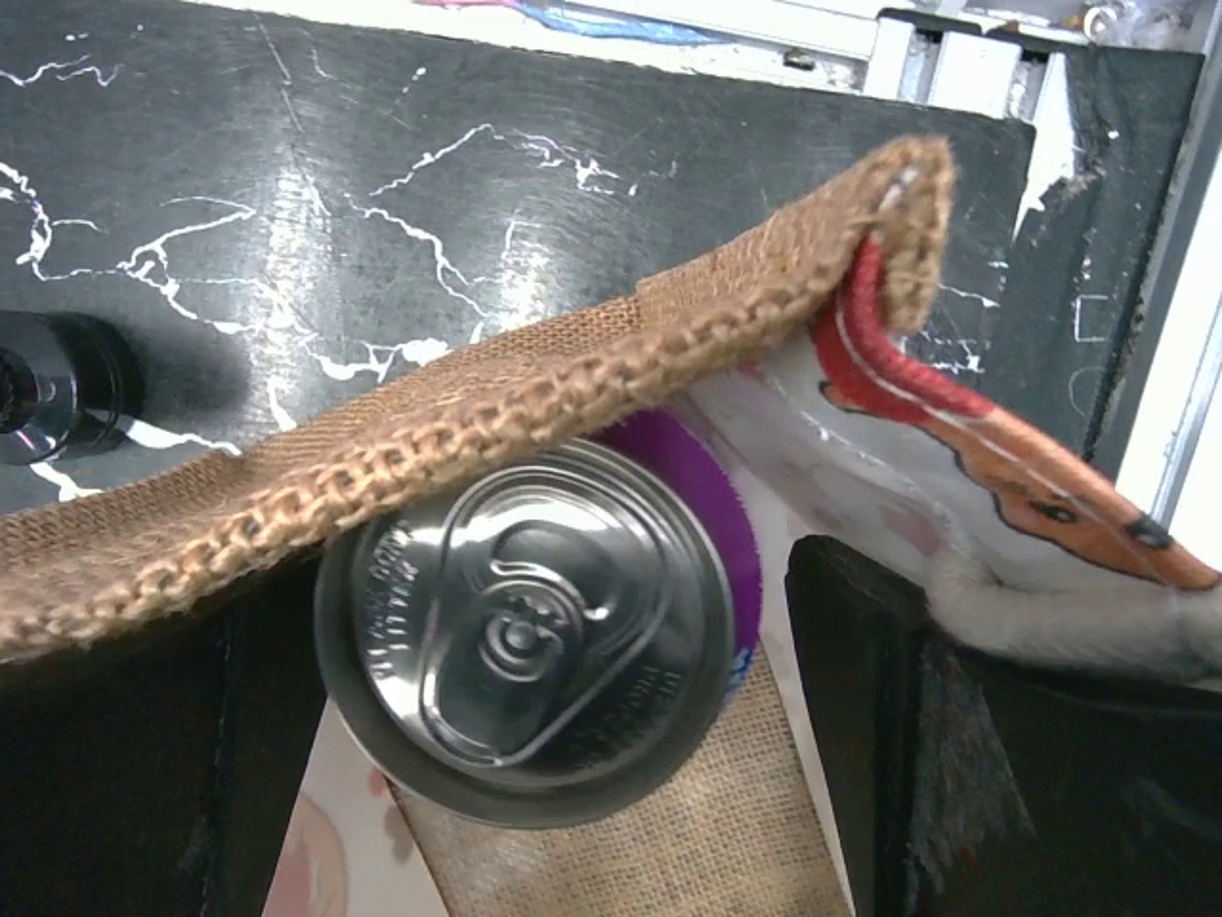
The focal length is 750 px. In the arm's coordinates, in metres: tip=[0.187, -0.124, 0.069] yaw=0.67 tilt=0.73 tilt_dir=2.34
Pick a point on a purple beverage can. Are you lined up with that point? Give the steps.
Purple beverage can: pixel (526, 629)
Going straight down, the gripper lands at: (571, 550)
Offset right in the picture ~ 0.001 m
Offset up in the picture ~ 0.006 m, ignoring height (the point only appears below the landing spot because of the viewpoint)
Picture right, in the arm's axes = (cos(yaw), sin(yaw)) = (cos(0.67), sin(0.67)) = (0.784, 0.621)
Picture up, in the arm's axes = (-sin(yaw), cos(yaw)) = (-0.621, 0.784)
Move = offset right * picture right + offset up * picture up = 0.001 * (0.784, 0.621) + 0.006 * (-0.621, 0.784) = (-0.003, 0.005) m
Goal = tip + move = (0.187, -0.124) + (-0.003, 0.005) = (0.184, -0.119) m
Length of the move = sqrt((-0.003)**2 + 0.005**2) = 0.006 m
Lined up (within 0.02 m)? 0.006 < 0.02, so yes
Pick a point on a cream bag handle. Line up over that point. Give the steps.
Cream bag handle: pixel (1068, 612)
Going straight down, the gripper lands at: (571, 550)
Offset right in the picture ~ 0.053 m
Offset up in the picture ~ 0.017 m, ignoring height (the point only appears below the landing spot because of the viewpoint)
Picture right, in the arm's axes = (cos(yaw), sin(yaw)) = (cos(0.67), sin(0.67)) = (0.784, 0.621)
Picture up, in the arm's axes = (-sin(yaw), cos(yaw)) = (-0.621, 0.784)
Move = offset right * picture right + offset up * picture up = 0.053 * (0.784, 0.621) + 0.017 * (-0.621, 0.784) = (0.031, 0.046) m
Goal = tip + move = (0.187, -0.124) + (0.031, 0.046) = (0.218, -0.078) m
Length of the move = sqrt(0.031**2 + 0.046**2) = 0.055 m
Lined up already (within 0.02 m)? 0.055 >= 0.02, so no
